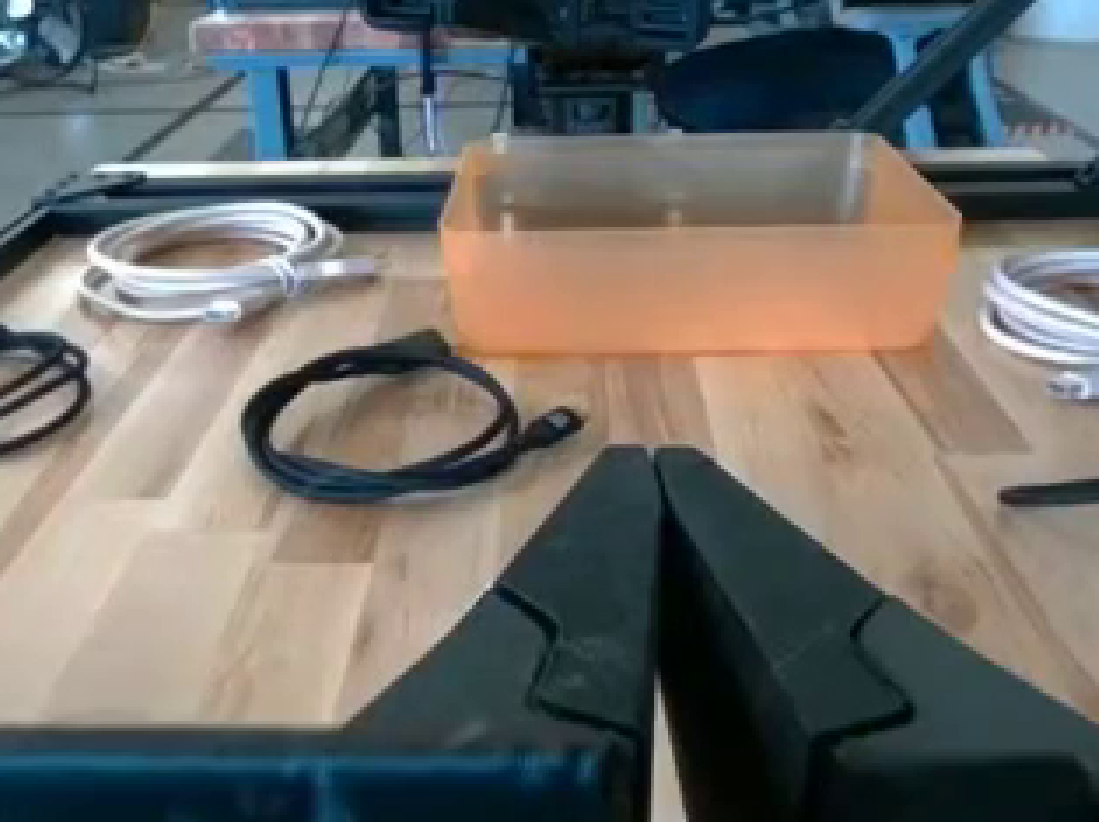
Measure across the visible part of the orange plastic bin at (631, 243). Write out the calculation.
Actual size ≈ 24.4 cm
Opposite edges: (442, 243), (957, 243)
Size in the image = 957 - 442 = 515 px
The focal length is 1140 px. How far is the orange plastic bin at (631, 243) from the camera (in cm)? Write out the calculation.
Distance from the camera = focal length × actual size / size in the image = 1140 × 24.4 / 515 = 54.0 cm
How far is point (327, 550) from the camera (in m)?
0.42
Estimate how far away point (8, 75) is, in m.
4.65
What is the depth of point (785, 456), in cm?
47.1
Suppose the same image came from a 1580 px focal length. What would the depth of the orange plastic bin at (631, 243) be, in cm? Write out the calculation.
Distance from the camera = focal length × actual size / size in the image = 1580 × 24.4 / 515 = 74.9 cm
